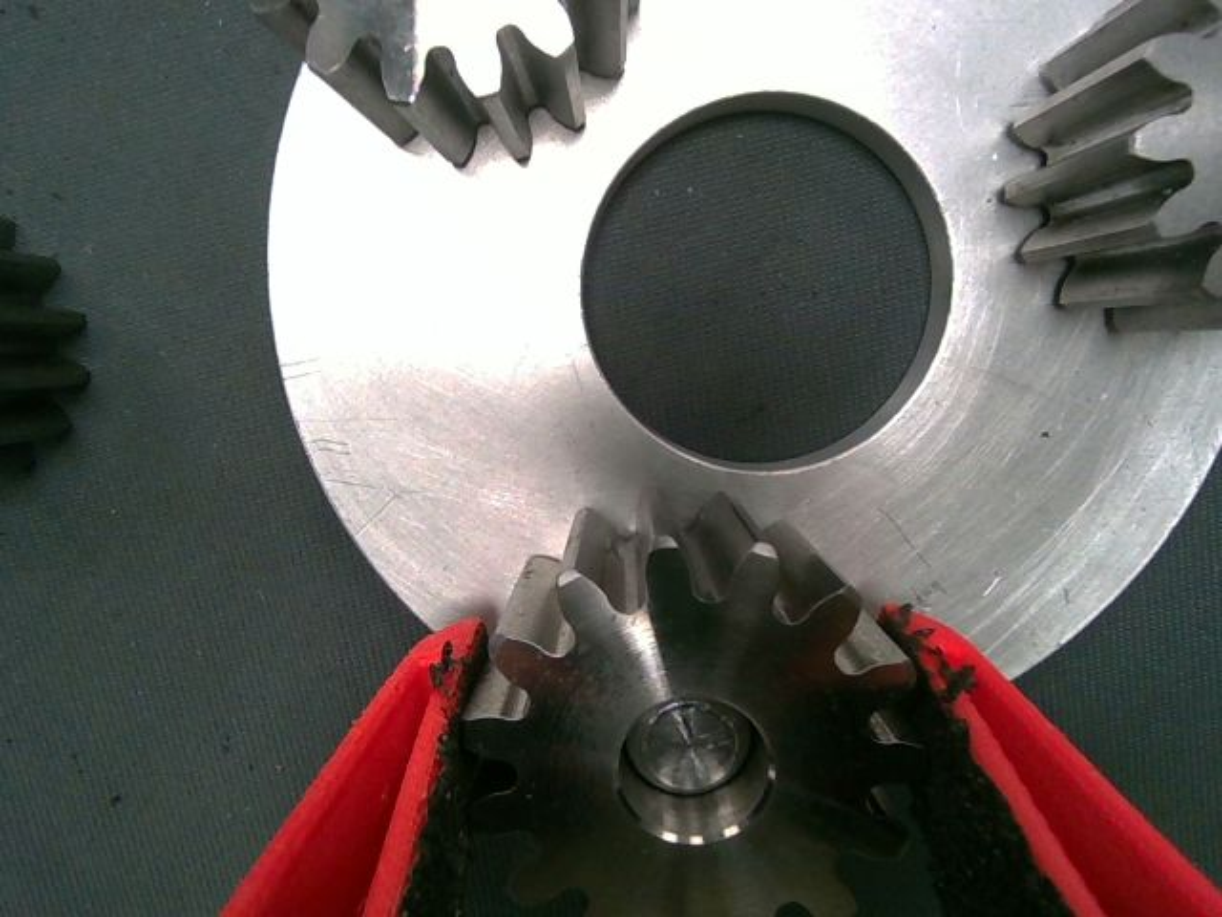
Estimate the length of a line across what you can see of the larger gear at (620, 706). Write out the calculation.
Actual span ~ 4.3 cm
Endpoints: (470, 706), (884, 706)
Span in the image = 884 - 470 = 414 px
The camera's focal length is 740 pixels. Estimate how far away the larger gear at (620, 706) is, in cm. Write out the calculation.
Depth = focal length * actual span / span in the image = 740 * 4.3 / 414 = 7.7 cm
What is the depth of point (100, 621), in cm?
11.4
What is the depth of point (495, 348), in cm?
10.1
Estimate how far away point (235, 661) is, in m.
0.115
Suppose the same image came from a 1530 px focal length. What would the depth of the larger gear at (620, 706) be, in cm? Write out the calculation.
Depth = focal length * actual span / span in the image = 1530 * 4.3 / 414 = 15.9 cm
